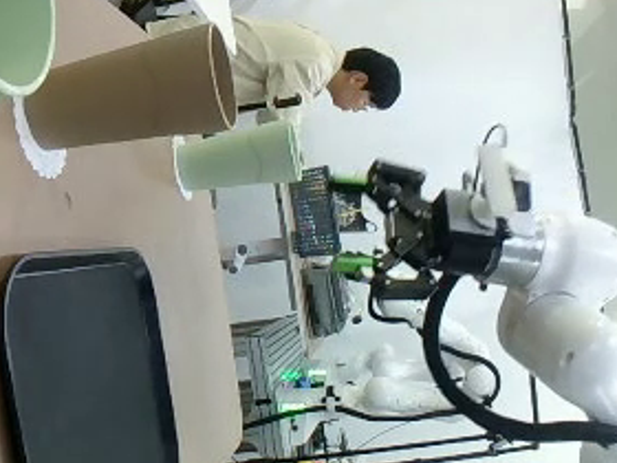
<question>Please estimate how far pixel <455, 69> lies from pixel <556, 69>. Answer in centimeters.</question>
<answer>50 cm</answer>
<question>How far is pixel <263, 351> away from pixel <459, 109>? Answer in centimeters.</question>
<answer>173 cm</answer>
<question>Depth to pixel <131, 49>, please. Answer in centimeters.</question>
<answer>62 cm</answer>
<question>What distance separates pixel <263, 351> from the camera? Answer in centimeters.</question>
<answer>251 cm</answer>
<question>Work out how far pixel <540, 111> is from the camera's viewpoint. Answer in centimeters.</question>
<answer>369 cm</answer>
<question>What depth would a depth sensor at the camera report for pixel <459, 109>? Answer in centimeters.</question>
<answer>367 cm</answer>
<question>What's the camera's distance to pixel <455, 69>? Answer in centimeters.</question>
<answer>365 cm</answer>
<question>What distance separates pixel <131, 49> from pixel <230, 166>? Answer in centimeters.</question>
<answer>47 cm</answer>
